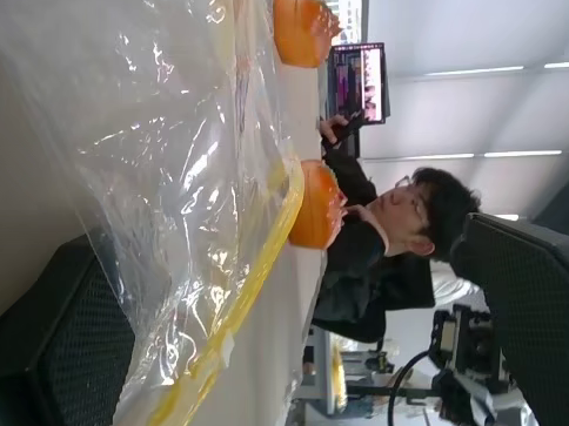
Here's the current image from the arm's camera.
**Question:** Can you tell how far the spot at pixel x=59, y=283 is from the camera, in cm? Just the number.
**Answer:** 7.0

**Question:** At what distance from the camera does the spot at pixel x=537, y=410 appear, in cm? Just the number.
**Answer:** 7.7

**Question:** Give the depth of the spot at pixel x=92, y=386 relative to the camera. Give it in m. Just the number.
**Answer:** 0.071

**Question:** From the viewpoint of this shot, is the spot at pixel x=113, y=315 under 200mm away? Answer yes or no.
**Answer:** yes

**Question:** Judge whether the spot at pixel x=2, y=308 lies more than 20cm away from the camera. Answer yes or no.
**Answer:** no

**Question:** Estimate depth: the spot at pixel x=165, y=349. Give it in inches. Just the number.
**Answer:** 4.0

